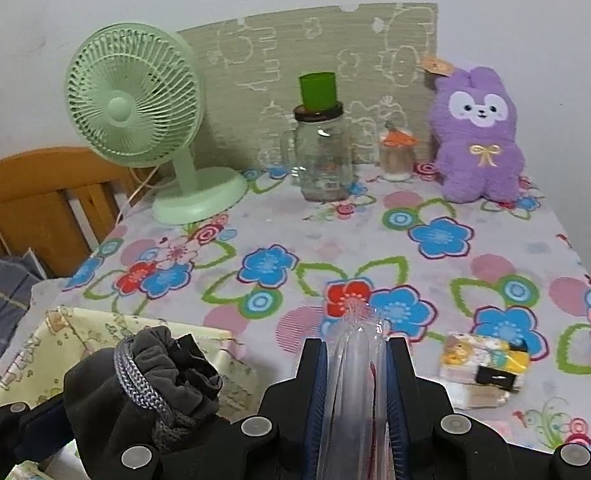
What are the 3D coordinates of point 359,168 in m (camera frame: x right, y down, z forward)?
(0.111, -0.126, 0.673)

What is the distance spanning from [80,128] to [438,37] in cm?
57.4

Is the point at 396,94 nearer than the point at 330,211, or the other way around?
the point at 330,211

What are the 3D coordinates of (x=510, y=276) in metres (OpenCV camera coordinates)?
(0.241, 0.040, 0.390)

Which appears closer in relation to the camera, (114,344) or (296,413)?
(296,413)

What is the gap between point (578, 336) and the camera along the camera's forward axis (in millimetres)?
301

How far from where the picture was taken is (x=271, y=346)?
37.4 centimetres

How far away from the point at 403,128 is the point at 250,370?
51.6cm

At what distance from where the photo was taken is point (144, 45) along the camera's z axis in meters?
0.424

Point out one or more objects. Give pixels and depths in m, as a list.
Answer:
- pouch [135, 401]: 0.110 m
- small yellow pack [482, 355]: 0.273 m
- purple plush rabbit [477, 142]: 0.499 m

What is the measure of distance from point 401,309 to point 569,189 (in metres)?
0.514

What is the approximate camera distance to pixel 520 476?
5.8 centimetres

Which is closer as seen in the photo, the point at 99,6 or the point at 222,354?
the point at 222,354

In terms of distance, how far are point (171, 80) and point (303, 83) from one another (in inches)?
7.06

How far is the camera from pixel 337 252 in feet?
1.577

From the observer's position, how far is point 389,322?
0.373 meters

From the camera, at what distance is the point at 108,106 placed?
45.8 centimetres

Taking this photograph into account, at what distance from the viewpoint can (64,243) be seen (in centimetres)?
93.9
